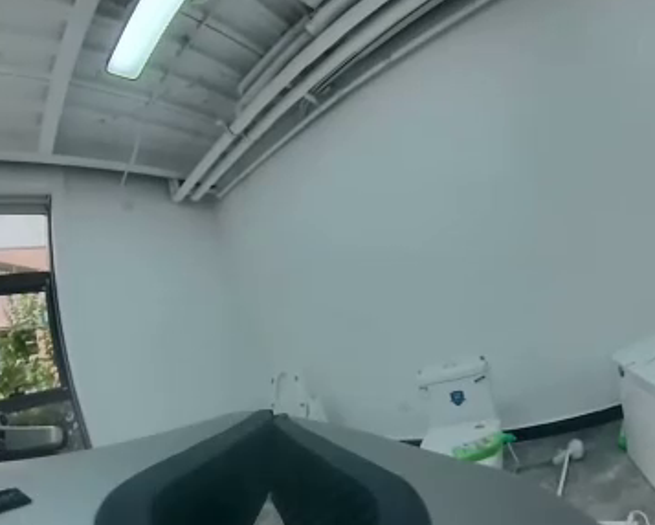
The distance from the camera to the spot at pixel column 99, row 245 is 5.9 ft.
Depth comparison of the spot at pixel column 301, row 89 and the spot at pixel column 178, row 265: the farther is the spot at pixel column 178, row 265.
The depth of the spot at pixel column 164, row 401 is 5.9 ft.
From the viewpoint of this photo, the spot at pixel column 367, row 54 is 6.1 ft away.
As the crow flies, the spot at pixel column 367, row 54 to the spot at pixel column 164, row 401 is 10.3 ft.
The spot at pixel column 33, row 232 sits 4.9 ft from the camera.
